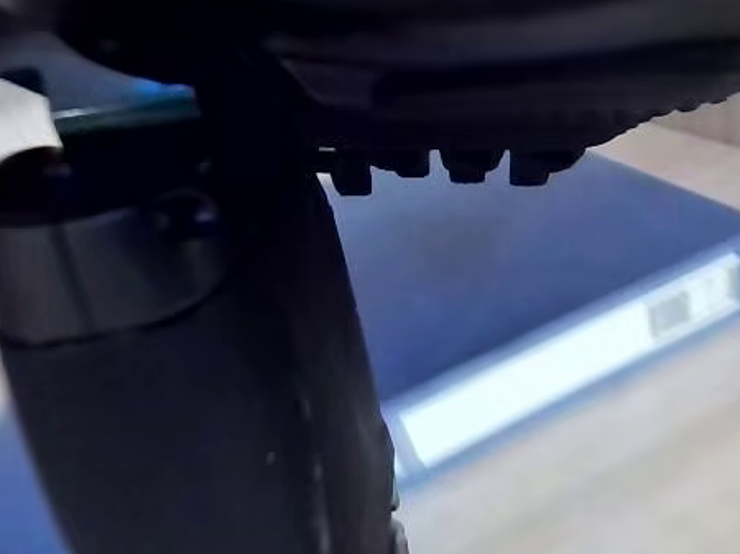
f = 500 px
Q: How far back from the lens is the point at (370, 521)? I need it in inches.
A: 2.6 in, roughly.
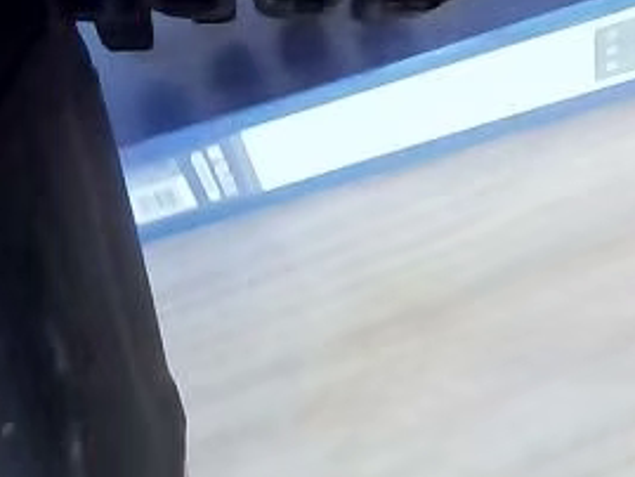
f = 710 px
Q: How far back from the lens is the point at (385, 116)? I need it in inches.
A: 7.6 in, roughly.
